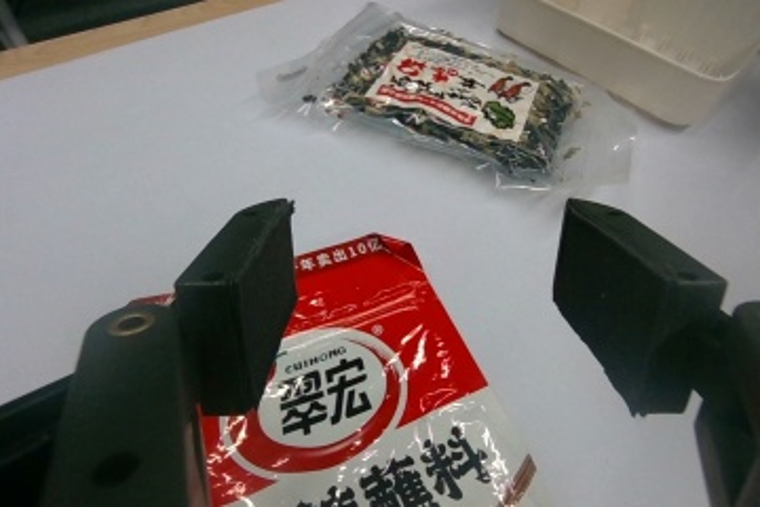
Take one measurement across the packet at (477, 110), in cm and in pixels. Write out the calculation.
Actual size: about 27.1 cm
Edges: (314, 50), (627, 166)
Size in pixels = sqrt((627 - 314)^2 + (166 - 50)^2) = 334 px
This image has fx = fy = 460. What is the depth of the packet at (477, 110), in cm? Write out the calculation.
Depth = focal length * actual size / size in pixels = 460 * 27.1 / 334 = 37.3 cm
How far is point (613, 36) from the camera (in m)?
0.378
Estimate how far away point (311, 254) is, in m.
0.248
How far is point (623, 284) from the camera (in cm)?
8.4
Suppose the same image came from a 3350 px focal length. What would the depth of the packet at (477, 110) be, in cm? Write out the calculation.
Depth = focal length * actual size / size in pixels = 3350 * 27.1 / 334 = 271.8 cm
